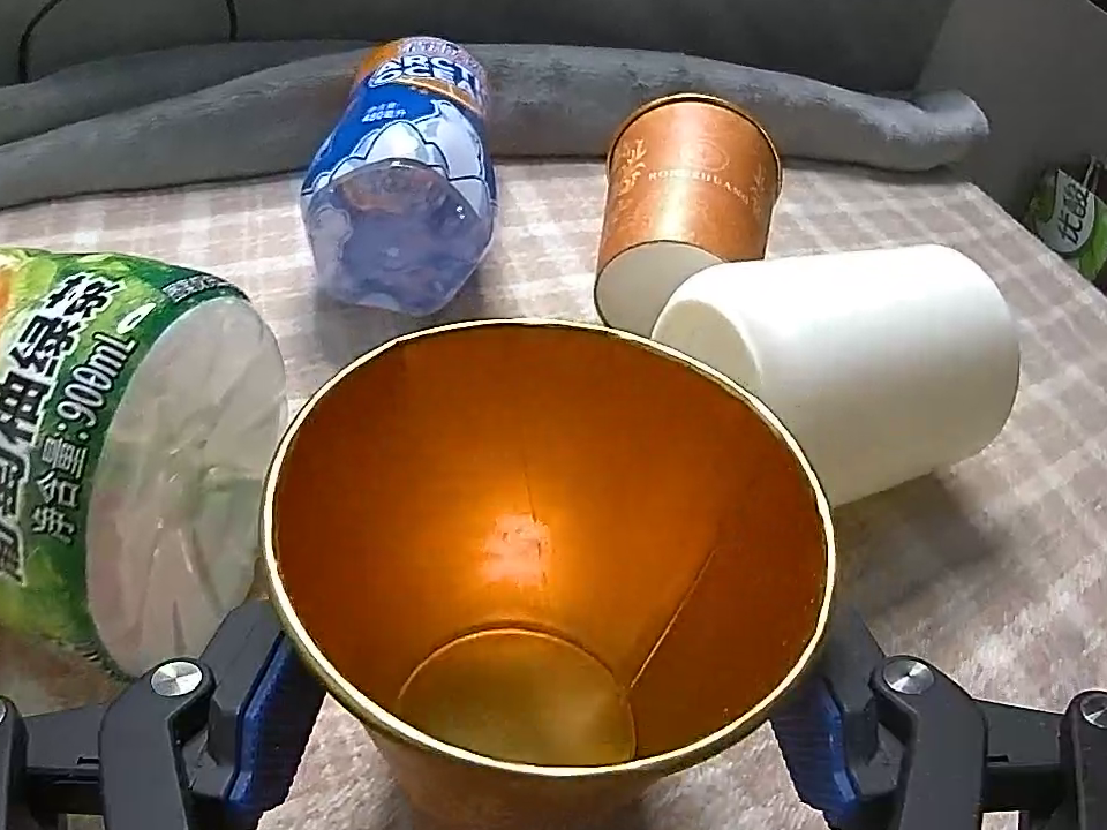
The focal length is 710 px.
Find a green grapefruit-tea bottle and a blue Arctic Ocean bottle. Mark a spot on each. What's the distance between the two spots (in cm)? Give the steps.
Green grapefruit-tea bottle: at (39, 430), depth ~ 8.7 cm
Blue Arctic Ocean bottle: at (408, 188), depth ~ 20.5 cm
Offset in the image plane ~ 7.0 cm
Depth offset = 20.5 - 8.7 = 11.8 cm
Distance = sqrt(offset in the image plane**2 + depth offset**2) = sqrt(7.0**2 + 11.8**2) = 13.7 cm
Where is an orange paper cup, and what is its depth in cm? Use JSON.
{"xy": [547, 545], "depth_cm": 13.0}
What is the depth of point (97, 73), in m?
0.260
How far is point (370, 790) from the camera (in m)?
0.124
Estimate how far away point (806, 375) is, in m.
0.154
